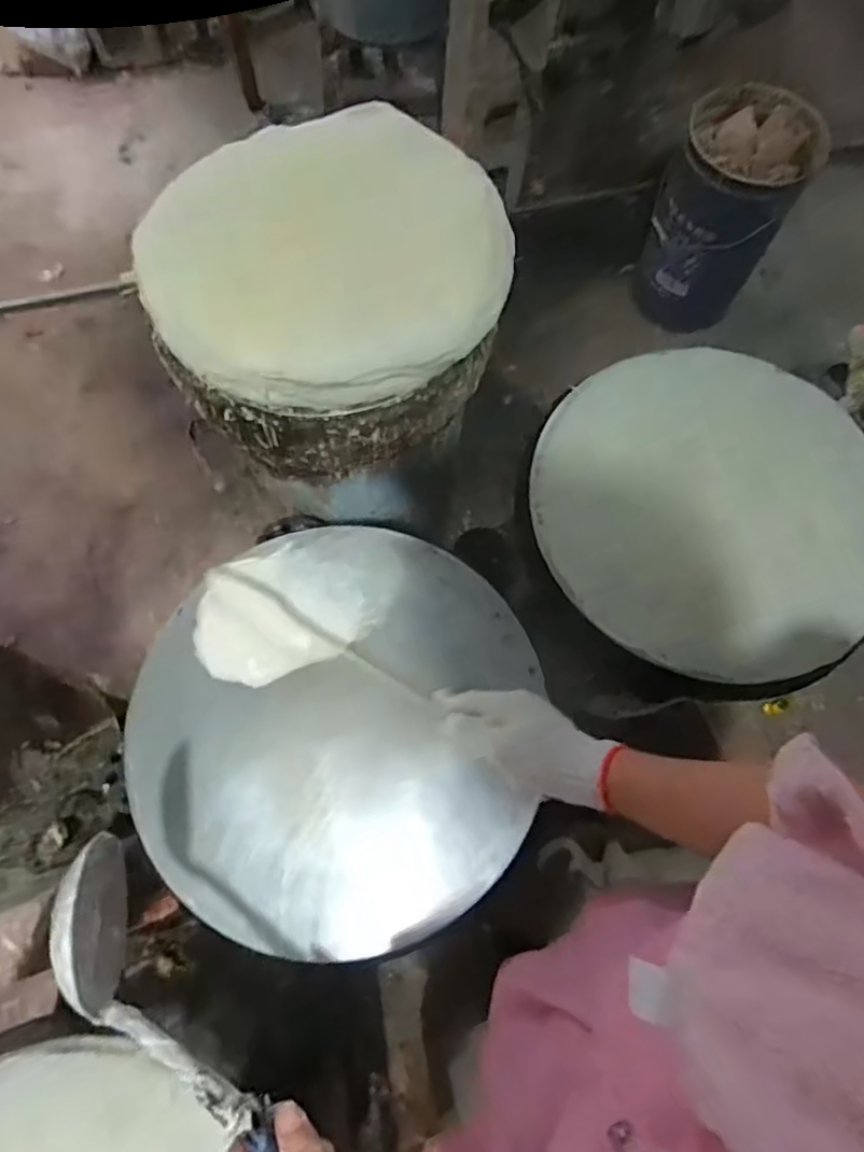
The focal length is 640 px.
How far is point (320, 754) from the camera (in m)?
0.567
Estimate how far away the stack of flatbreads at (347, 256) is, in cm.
68.0
